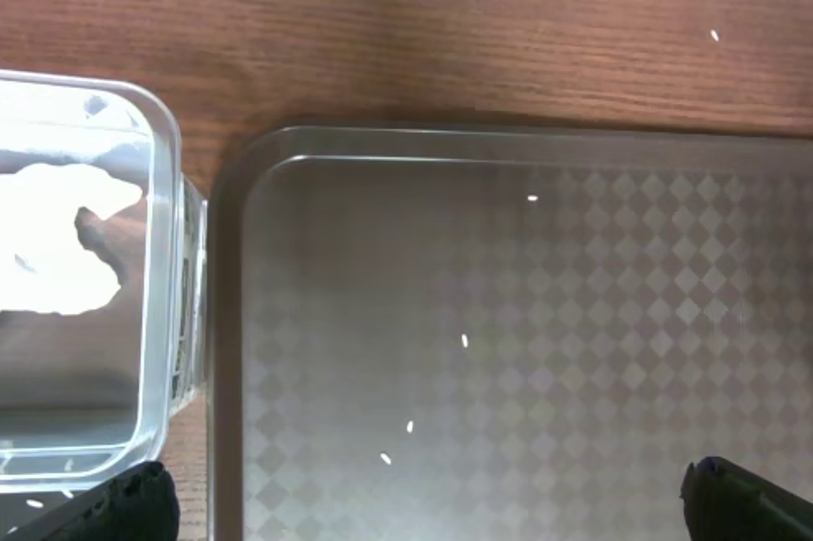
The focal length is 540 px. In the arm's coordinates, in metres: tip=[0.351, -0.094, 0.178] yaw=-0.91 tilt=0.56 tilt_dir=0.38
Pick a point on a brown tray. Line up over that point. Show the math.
Brown tray: at (611, 305)
Where the gripper would land: (362, 391)
Error right in the image: about 0.138 m
Error up in the image: about 0.047 m
Image right, in the arm's axes = (cos(yaw), sin(yaw)) = (cos(-0.91), sin(-0.91)) = (0.614, -0.790)
Image up, in the arm's axes = (-sin(yaw), cos(yaw)) = (0.790, 0.614)
Move = error right * image right + error up * image up = 0.138 * (0.614, -0.790) + 0.047 * (0.790, 0.614) = (0.122, -0.080) m
Goal = tip + move = (0.351, -0.094) + (0.122, -0.080) = (0.473, -0.174) m
Length of the move = sqrt(0.122^2 + (-0.080)^2) = 0.146 m
Lined up before the move (within 0.02 m)? 0.146 >= 0.02, so no
